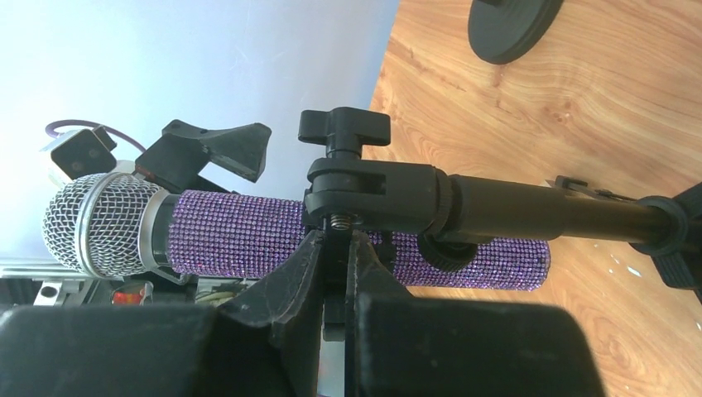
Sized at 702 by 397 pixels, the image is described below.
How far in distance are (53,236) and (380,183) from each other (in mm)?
159

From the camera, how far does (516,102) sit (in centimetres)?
31.6

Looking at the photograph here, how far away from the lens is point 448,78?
42.3cm

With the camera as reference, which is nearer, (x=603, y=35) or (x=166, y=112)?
(x=603, y=35)

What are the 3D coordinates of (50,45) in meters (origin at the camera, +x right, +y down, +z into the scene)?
(-0.463, -0.237, 0.550)

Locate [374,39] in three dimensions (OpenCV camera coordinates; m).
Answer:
(0.049, -0.284, 0.639)

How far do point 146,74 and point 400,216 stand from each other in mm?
624

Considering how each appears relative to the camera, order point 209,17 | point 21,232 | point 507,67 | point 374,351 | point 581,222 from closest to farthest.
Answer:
point 374,351
point 581,222
point 507,67
point 209,17
point 21,232

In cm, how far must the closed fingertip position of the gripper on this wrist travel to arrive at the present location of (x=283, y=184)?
63.5

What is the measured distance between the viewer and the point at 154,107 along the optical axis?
0.631 metres

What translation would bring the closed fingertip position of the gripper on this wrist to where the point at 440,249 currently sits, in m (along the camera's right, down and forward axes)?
(0.051, 0.007, 0.022)

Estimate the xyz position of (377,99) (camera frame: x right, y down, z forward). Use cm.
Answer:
(5.3, -17.3, 63.5)

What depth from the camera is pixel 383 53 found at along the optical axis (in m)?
0.659

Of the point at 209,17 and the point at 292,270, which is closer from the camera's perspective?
the point at 292,270

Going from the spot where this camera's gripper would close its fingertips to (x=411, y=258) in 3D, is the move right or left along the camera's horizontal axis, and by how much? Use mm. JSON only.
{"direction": "right", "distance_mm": 37}

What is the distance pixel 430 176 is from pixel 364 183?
2.7cm

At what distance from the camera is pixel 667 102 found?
0.665 feet

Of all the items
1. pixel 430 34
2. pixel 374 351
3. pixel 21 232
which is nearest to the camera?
pixel 374 351

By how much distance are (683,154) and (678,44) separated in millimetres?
64

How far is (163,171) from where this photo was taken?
326mm

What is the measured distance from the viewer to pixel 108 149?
0.322m

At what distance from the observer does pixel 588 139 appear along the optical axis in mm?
246

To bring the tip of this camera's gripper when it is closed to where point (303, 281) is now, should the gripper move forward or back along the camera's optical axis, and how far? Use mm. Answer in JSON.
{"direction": "back", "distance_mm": 57}

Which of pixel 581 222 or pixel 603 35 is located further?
pixel 603 35

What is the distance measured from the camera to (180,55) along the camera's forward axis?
0.594 m

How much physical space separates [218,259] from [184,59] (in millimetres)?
552

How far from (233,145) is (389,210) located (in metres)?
0.233
